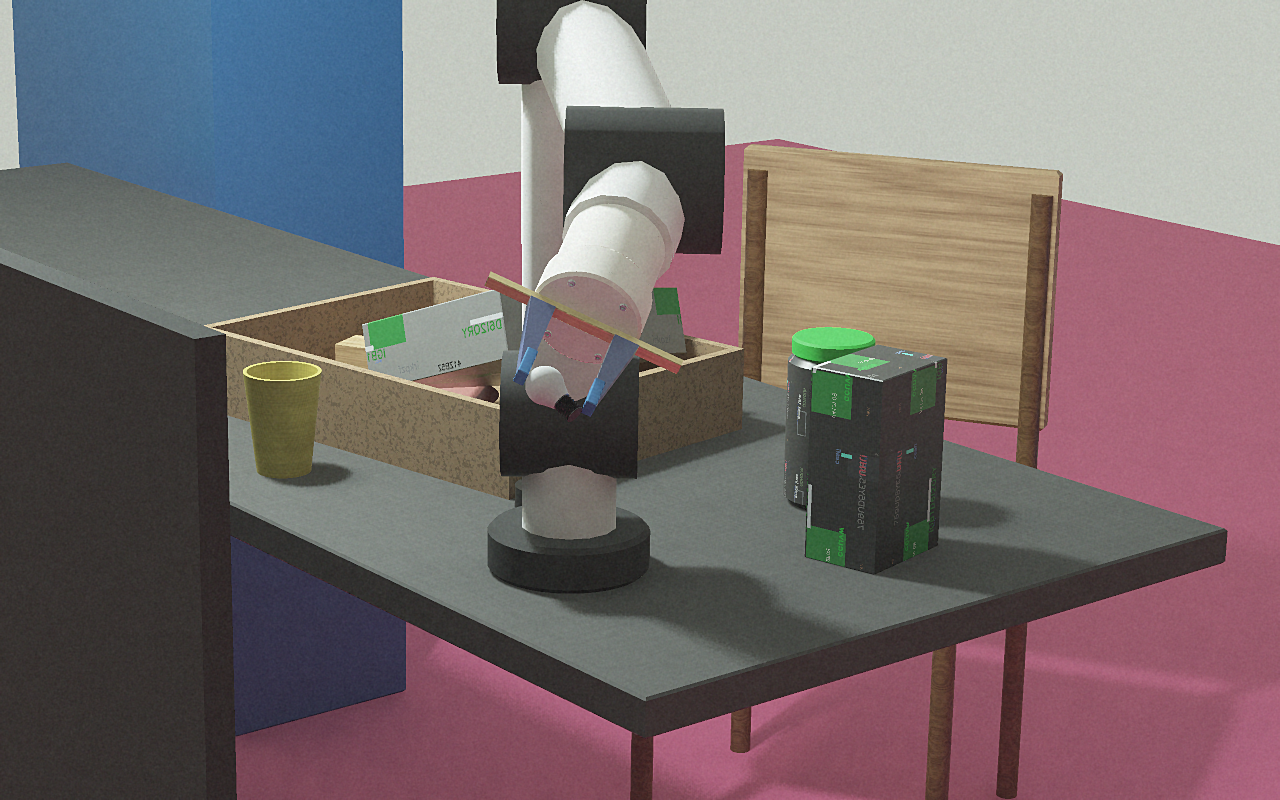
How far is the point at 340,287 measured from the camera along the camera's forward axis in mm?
2887

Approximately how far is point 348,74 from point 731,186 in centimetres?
422.3

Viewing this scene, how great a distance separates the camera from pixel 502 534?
6.429 ft

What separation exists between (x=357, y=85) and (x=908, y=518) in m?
1.735

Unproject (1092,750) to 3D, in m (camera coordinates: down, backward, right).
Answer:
(0.492, -3.687, 0.635)

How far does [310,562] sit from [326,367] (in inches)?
10.83

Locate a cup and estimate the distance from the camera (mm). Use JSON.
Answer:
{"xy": [282, 416], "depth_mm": 2182}

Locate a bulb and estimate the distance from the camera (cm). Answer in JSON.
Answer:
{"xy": [551, 392], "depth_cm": 152.4}

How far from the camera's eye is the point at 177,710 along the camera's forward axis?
1.533 meters

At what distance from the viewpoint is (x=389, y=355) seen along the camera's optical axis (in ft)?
7.515

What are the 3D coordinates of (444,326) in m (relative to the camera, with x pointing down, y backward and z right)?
(-0.063, -2.246, -0.167)

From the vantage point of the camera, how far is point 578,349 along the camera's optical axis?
1.603 meters

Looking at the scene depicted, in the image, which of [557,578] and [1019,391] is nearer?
[557,578]

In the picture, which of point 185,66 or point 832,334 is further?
point 185,66

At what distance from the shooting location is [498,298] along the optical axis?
2.203 metres

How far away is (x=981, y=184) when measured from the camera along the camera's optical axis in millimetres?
3342

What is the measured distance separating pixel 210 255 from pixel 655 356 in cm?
154.0

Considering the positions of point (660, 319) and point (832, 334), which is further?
point (660, 319)

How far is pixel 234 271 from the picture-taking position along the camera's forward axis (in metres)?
2.954
